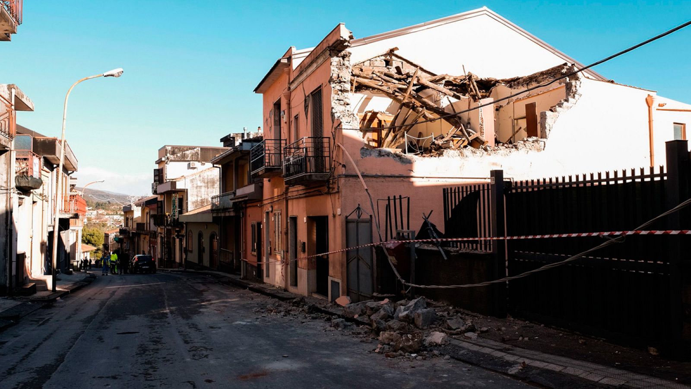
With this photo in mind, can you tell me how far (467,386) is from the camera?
6.25m

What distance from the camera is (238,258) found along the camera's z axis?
31.3 metres

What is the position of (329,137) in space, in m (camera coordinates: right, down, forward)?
(-0.46, -1.63, 15.08)

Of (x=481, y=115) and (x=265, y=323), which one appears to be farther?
(x=481, y=115)

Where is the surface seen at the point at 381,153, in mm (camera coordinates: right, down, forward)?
(1004, -1135, 14602)

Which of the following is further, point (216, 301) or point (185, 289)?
point (185, 289)

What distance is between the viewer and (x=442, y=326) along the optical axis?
30.2 feet

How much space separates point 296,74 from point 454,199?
9122 millimetres

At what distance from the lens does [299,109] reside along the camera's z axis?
18.2 m

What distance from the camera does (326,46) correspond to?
1528 cm

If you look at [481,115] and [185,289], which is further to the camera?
[185,289]

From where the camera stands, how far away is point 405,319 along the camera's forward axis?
948 cm

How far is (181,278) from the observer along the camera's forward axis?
29.3 m

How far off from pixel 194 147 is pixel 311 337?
47.6m

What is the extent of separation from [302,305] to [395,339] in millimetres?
5944

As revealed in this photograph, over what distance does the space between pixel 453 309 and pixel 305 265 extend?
789 centimetres

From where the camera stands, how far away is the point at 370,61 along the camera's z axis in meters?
16.7

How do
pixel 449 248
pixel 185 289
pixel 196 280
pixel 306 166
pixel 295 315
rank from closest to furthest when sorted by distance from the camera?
1. pixel 449 248
2. pixel 295 315
3. pixel 306 166
4. pixel 185 289
5. pixel 196 280

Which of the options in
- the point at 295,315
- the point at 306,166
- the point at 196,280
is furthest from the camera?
the point at 196,280

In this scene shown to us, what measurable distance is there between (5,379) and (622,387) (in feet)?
24.5

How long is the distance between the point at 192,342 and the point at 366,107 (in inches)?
442

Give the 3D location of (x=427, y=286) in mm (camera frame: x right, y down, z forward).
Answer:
(1555, 1752, 10078)

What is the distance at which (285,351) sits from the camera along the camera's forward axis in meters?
8.55
